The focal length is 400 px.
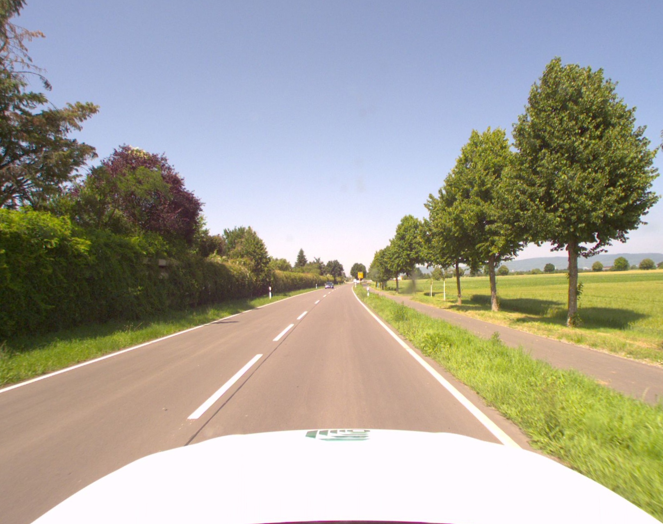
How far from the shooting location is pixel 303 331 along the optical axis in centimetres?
1234

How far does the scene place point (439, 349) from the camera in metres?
7.95

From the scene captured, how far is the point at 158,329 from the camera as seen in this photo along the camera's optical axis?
11.9 m

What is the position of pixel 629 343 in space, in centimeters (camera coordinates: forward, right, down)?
(1246, 940, 257)

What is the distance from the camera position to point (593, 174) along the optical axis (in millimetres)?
14974

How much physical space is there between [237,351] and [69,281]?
18.7 feet

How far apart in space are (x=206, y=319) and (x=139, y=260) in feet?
11.2

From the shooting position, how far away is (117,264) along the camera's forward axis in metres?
13.8

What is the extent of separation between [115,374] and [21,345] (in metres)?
3.65

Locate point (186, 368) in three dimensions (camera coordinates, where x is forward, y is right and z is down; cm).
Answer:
(720, -265, 194)

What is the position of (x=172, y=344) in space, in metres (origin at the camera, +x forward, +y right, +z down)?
(10.26, -4.14, 2.12)

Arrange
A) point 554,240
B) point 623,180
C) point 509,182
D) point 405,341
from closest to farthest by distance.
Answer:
point 405,341 → point 623,180 → point 509,182 → point 554,240

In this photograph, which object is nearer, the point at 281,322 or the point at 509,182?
the point at 281,322

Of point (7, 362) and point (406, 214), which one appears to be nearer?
point (7, 362)

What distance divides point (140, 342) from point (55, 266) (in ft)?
9.76

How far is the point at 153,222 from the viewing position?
20502mm

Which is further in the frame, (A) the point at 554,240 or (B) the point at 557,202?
(A) the point at 554,240

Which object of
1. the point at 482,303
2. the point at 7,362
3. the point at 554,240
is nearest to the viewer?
the point at 7,362

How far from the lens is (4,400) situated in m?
5.33

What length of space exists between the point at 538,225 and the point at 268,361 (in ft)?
41.3

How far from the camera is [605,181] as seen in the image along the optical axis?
1407cm

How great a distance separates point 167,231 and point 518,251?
21589mm

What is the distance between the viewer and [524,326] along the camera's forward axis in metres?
17.7
